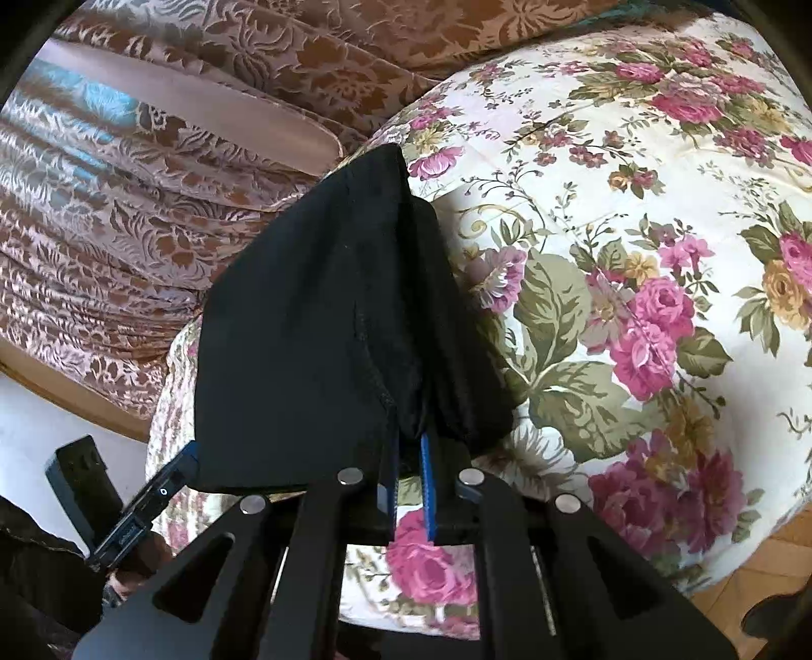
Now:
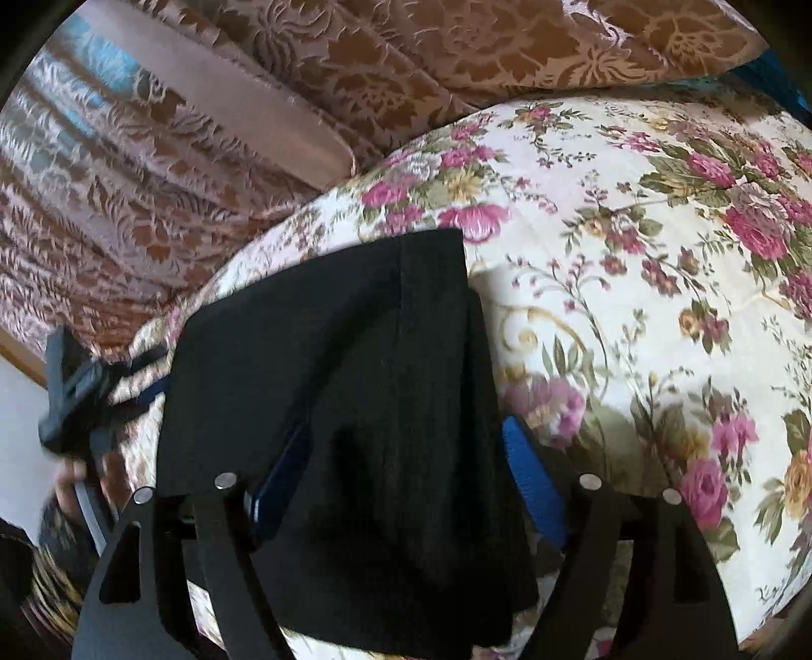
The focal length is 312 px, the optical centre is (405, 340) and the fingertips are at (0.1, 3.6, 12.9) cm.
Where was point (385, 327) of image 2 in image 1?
[344, 234]
